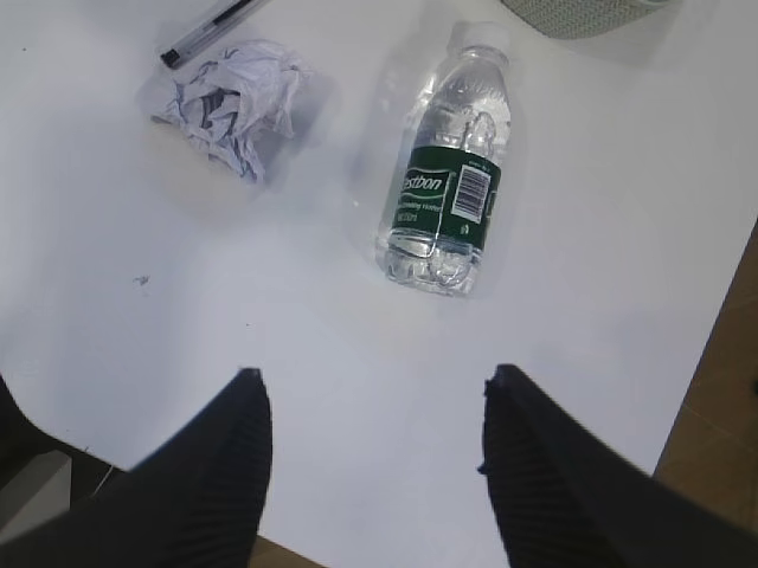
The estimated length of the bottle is 178 millimetres.
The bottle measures 55 millimetres across.
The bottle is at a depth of 345 millimetres.
